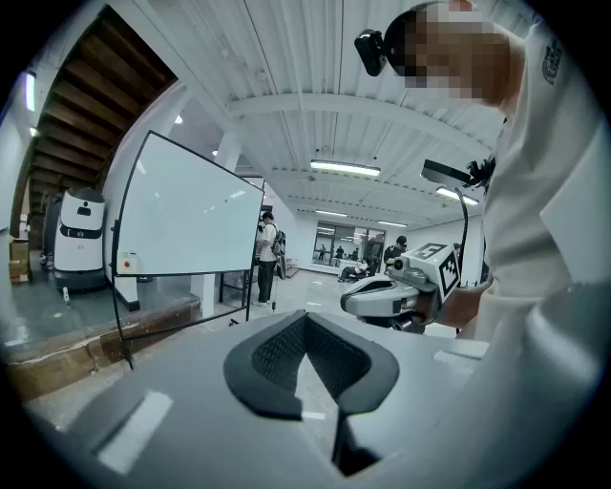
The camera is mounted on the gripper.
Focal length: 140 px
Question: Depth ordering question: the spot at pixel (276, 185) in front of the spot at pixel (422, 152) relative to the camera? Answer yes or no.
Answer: no

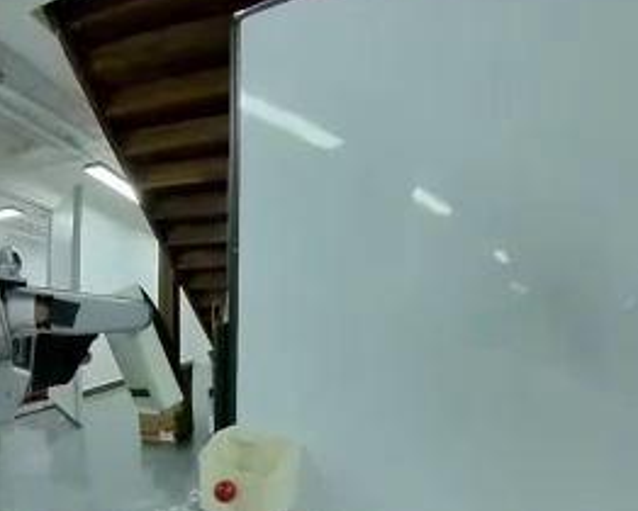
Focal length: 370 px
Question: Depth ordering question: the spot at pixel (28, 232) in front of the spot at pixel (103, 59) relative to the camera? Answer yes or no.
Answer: no

